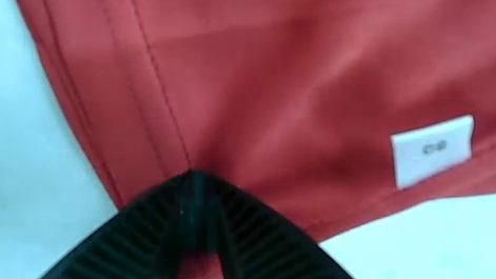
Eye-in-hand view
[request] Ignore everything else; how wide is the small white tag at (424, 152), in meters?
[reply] 0.014 meters.
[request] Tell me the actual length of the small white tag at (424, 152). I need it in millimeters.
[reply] 23 millimeters.
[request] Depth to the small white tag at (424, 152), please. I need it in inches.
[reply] 5.3 inches.
